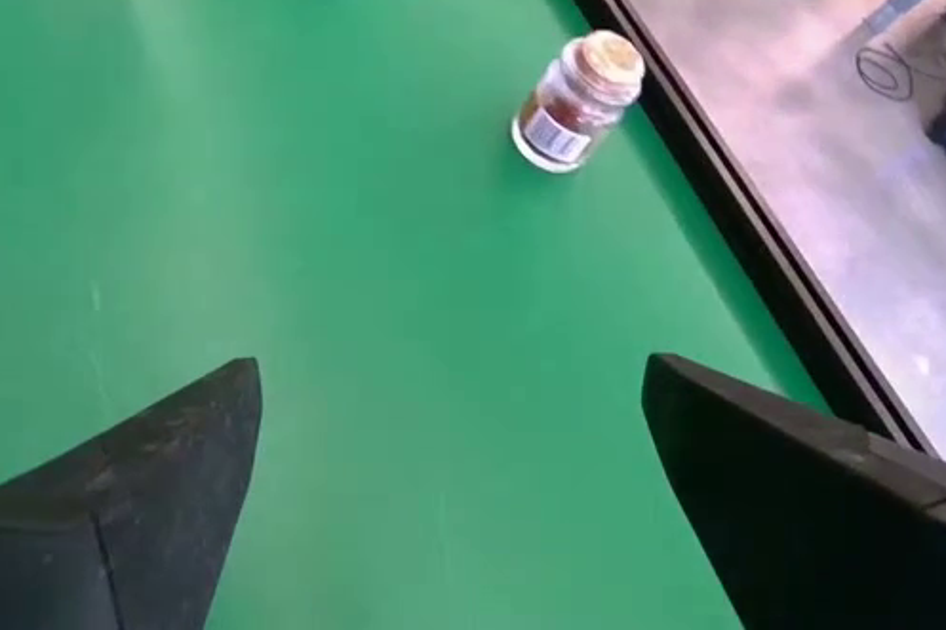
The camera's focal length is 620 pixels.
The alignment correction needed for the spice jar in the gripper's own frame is eight centimetres to the right and four centimetres up.
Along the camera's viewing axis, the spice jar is twenty-six centimetres out.
